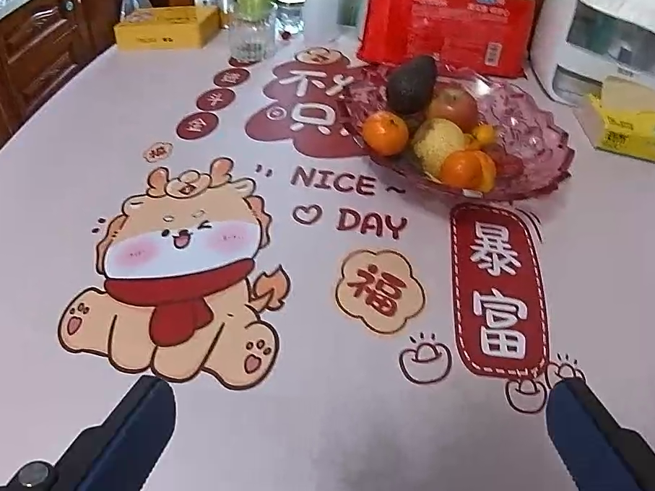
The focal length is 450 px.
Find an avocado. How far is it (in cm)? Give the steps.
Pixel: (411, 82)
Edge pixels: (386, 85), (435, 85)
Size in pixels = 435 - 386 = 49 px
Actual size ≈ 5.8 cm
Depth = focal length · actual size / size in pixels = 450 · 5.8 / 49 = 53.3 cm
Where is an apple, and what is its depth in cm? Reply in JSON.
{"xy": [453, 105], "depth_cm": 50.7}
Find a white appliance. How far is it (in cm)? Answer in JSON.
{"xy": [610, 32], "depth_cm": 56.0}
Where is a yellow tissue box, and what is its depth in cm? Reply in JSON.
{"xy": [629, 119], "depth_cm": 57.1}
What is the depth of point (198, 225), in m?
0.427
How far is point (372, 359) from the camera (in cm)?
35.5
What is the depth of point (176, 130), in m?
0.527
